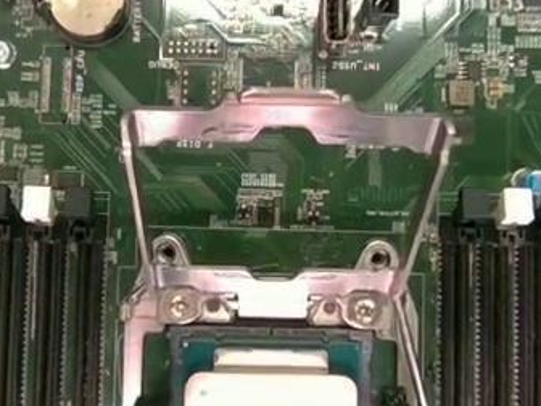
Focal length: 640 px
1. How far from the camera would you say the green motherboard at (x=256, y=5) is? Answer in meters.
About 0.169 meters.
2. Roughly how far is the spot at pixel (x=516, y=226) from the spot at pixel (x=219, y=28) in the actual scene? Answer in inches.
About 3.6 inches.
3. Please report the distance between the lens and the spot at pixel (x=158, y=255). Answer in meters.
About 0.167 meters.
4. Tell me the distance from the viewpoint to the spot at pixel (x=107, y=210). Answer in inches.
About 6.6 inches.
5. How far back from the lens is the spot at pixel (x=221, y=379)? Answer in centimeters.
About 15.8 centimeters.
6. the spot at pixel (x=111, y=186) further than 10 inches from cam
No.
